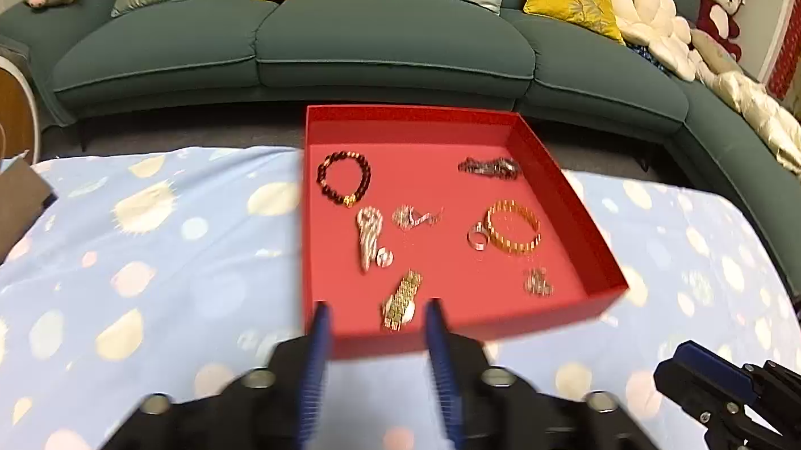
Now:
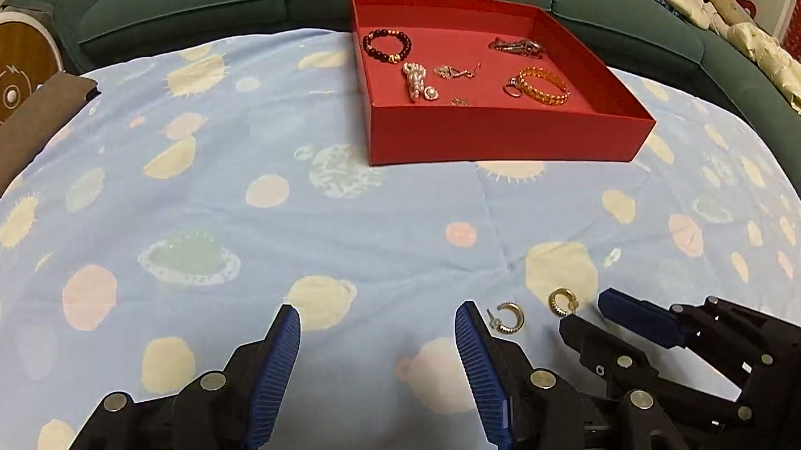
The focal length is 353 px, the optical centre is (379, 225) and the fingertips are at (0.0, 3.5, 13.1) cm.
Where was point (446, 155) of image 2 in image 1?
[394, 348]
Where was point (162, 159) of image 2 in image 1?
[111, 336]
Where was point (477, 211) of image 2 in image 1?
[418, 412]
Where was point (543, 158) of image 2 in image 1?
[500, 336]
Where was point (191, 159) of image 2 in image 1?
[138, 339]
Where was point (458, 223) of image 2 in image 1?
[397, 429]
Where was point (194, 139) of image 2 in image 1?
[140, 315]
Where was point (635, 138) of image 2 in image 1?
[605, 302]
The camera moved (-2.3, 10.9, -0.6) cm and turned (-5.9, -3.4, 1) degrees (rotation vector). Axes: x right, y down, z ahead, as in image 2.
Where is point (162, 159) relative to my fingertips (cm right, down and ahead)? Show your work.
Match in image 1: (111, 336)
Lens distortion: too large to triangulate
Depth ~ 21.7 cm
Right of the camera ~ -15.7 cm
Down from the camera ~ -4.7 cm
Offset = (right, down, depth) - fingertips = (-15.7, -4.7, 21.7) - (0.0, 3.5, 13.1) = (-15.7, -8.2, 8.6) cm
If I closed now, would that point be between the fingertips? no
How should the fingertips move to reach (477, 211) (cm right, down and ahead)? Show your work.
Match in image 1: (418, 412)
Lens distortion: too large to triangulate
Depth ~ 21.8 cm
Right of the camera ~ 6.2 cm
Down from the camera ~ -0.8 cm
Offset = (right, down, depth) - fingertips = (6.2, -0.8, 21.8) - (0.0, 3.5, 13.1) = (6.2, -4.3, 8.7) cm
If I closed now, would that point be between the fingertips? no
